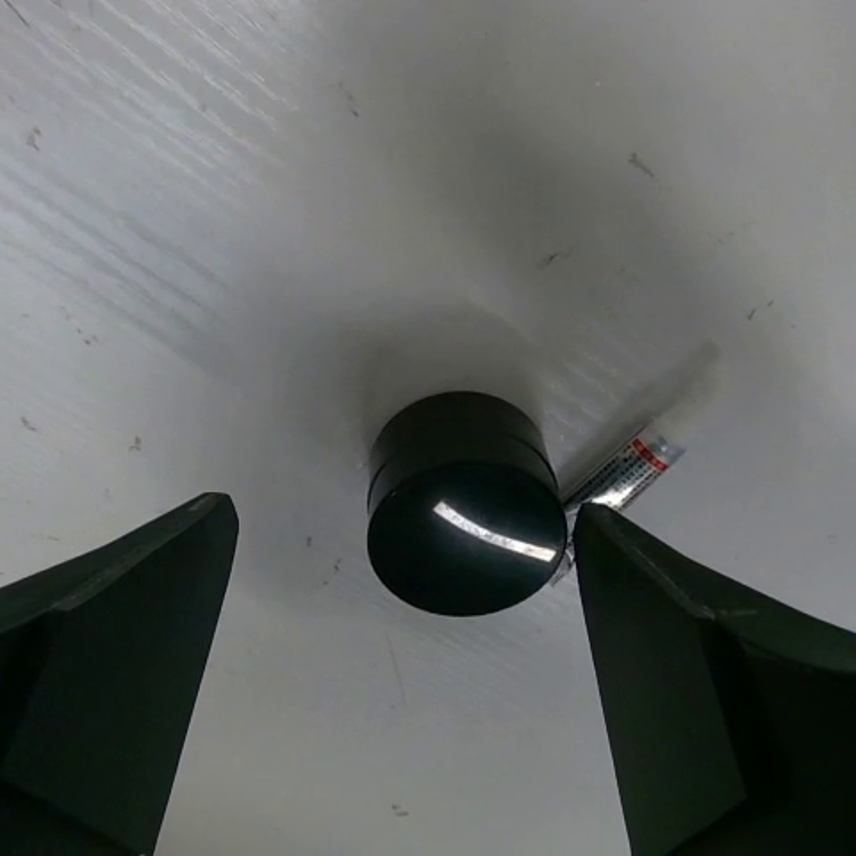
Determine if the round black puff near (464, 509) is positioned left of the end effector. Nope.
